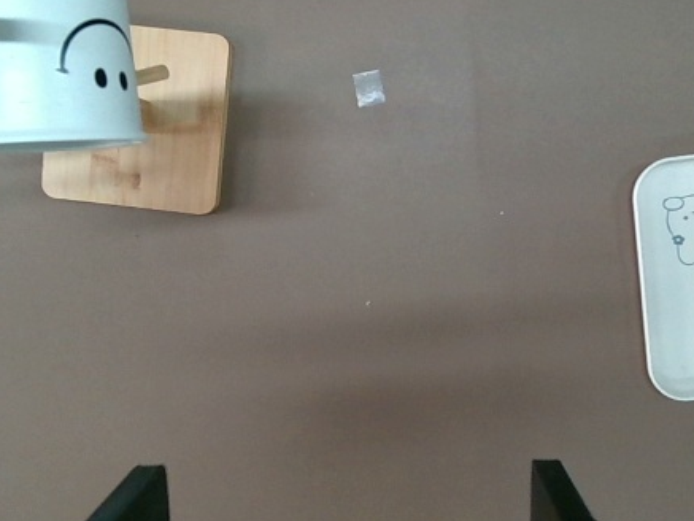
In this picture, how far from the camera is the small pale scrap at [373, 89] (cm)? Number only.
54.3
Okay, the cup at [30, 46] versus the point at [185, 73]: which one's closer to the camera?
cup at [30, 46]
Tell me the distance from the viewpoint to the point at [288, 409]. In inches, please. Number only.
23.0
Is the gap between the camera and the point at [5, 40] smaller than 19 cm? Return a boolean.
false
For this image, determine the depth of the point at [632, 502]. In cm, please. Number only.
56.1
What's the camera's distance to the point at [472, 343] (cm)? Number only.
56.0
